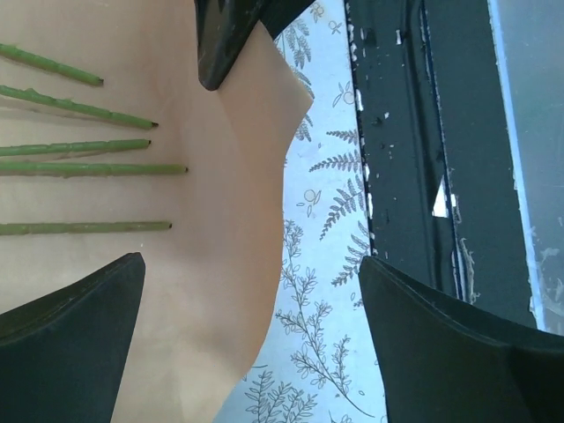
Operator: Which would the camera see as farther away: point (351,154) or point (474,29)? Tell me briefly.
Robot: Between point (351,154) and point (474,29), the one lying at greater depth is point (474,29).
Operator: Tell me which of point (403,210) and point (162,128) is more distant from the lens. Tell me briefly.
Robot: Of point (403,210) and point (162,128), the one with the larger depth is point (403,210).
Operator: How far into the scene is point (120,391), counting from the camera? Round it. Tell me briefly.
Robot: Measured from the camera, point (120,391) is 0.19 meters away.
